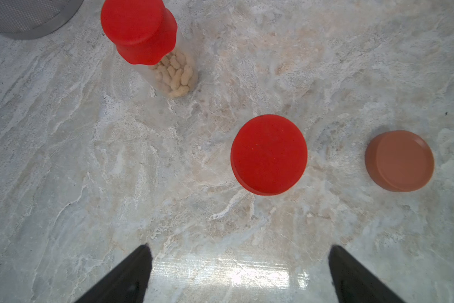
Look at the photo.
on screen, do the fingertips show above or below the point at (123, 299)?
Above.
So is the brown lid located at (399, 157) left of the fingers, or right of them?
Right!
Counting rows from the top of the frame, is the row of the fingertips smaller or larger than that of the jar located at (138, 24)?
Larger.
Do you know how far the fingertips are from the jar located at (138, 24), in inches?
About 9 inches.
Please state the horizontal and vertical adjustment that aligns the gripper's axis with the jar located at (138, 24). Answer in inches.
4 inches to the left, 4 inches up.
